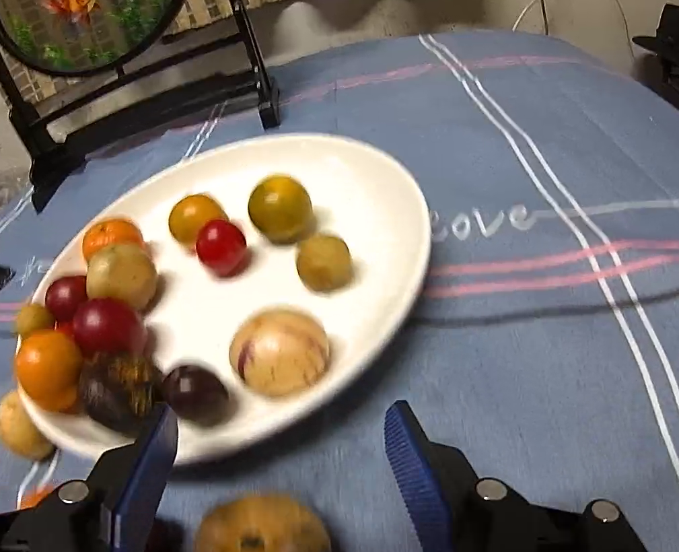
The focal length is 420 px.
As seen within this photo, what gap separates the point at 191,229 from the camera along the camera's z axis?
0.243 meters

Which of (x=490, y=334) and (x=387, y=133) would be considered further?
(x=387, y=133)

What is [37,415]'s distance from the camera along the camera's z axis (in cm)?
14.8

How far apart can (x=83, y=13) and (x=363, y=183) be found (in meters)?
0.435

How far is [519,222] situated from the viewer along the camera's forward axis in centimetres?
21.9

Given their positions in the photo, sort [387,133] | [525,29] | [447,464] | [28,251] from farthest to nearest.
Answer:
[525,29], [28,251], [387,133], [447,464]

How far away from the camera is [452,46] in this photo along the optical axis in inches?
18.61

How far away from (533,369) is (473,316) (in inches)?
1.53

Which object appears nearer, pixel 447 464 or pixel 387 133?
pixel 447 464

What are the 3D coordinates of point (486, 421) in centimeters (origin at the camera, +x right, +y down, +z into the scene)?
(5.8, 5.4, 14.6)

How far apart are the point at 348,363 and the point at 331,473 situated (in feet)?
0.144

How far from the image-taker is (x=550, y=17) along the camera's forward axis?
85.1 cm

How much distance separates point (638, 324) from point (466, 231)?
0.109 metres

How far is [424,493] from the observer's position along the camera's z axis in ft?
0.272

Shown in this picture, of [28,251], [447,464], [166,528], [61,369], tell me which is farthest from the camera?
[28,251]

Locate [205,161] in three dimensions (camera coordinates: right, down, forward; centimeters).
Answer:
(-10.4, -9.2, 30.9)

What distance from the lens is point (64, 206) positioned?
0.410 m

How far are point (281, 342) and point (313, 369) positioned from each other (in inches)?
0.64

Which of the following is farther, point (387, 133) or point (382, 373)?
point (387, 133)

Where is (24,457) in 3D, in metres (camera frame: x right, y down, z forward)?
(-0.164, 0.095, 0.156)

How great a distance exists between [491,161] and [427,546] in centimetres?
25.2

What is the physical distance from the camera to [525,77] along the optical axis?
0.364 metres

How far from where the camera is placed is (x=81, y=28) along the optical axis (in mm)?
375
